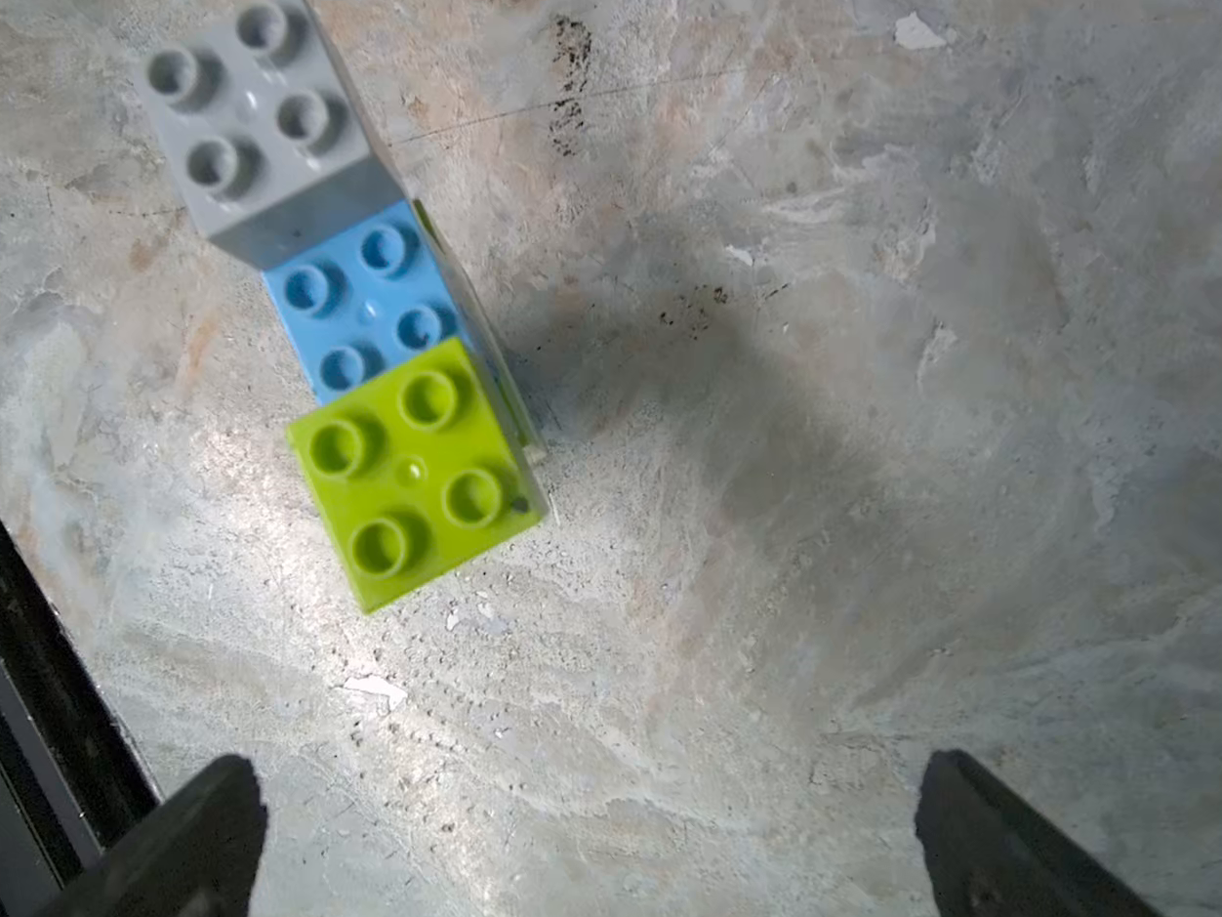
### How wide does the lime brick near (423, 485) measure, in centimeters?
roughly 3.2 cm

